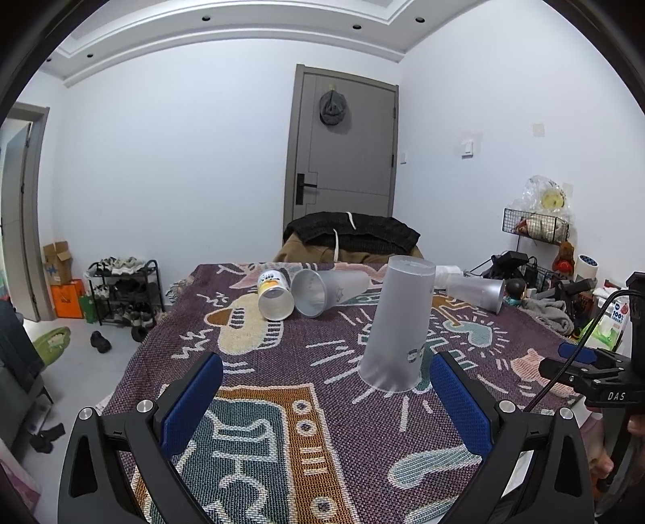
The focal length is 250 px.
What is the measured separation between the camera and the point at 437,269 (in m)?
0.62

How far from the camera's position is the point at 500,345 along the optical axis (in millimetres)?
365

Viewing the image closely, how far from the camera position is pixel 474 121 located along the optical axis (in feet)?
3.19

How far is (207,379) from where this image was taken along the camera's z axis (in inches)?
3.53

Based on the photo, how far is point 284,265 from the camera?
631 millimetres

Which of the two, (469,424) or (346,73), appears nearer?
(469,424)

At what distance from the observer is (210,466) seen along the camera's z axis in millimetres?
153

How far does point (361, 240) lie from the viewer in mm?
893

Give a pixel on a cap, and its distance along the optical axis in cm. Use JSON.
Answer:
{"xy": [333, 108], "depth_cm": 149.6}

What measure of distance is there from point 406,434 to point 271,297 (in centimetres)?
29.8

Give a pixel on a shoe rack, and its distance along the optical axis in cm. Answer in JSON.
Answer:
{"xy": [125, 292], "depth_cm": 143.9}

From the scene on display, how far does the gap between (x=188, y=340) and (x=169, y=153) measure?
1.79 m

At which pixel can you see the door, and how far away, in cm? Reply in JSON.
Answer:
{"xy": [343, 153], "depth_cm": 173.6}

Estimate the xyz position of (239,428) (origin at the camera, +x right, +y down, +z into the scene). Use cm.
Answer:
(-8.5, 14.6, 20.3)

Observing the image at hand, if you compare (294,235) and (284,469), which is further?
(294,235)

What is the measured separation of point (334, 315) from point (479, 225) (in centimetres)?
105.2

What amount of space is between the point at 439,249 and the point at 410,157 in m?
0.77

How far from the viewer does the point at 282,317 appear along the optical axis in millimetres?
429

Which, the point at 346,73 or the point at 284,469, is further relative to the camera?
the point at 346,73

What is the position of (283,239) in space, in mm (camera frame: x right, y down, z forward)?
(-160, -157, 945)
